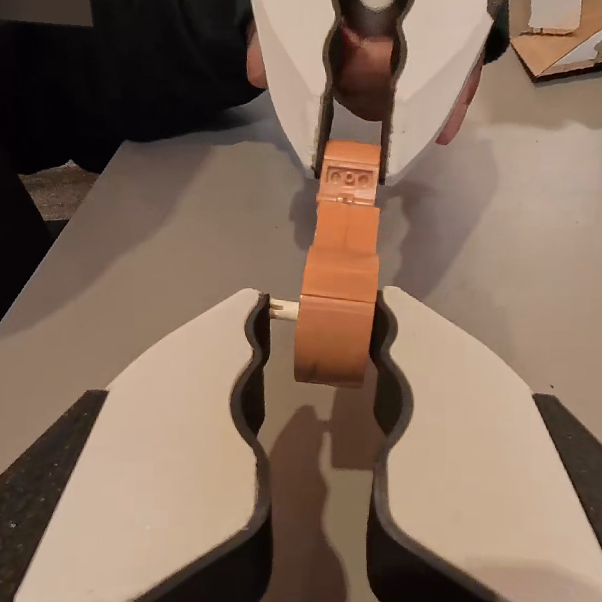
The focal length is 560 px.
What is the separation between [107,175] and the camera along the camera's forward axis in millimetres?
369

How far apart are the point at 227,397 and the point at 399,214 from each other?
20.1cm

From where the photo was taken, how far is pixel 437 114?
161 millimetres

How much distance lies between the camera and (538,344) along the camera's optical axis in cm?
20.4

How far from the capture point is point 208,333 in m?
0.11

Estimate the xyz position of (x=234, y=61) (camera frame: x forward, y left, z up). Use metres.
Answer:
(0.307, 0.033, 0.125)

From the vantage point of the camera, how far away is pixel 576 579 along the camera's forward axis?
6.3 cm

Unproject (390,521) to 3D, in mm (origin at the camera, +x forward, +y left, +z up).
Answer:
(70, -12, -29)

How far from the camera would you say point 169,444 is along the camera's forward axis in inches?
3.26

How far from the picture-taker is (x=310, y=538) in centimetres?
17.4

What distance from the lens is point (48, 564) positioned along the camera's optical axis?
6.6 centimetres

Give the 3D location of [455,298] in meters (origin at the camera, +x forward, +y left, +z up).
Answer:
(0.229, -0.065, 0.000)

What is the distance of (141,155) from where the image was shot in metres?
0.38
